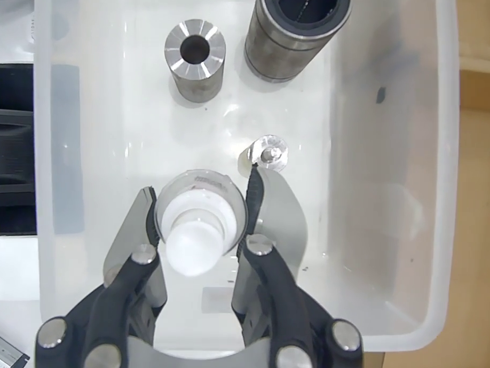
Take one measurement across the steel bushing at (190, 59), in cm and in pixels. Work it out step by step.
Actual size: about 3.6 cm
Edge pixels: (165, 56), (223, 64)
Size in the image = sqrt((223 - 165)^2 + (64 - 56)^2) = 59 px
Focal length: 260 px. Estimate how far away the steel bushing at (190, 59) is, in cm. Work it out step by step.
Distance = focal length * actual size / size in the image = 260 * 3.6 / 59 = 15.9 cm
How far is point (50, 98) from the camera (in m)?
0.112
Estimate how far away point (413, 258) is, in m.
0.128
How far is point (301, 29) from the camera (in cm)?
13.4
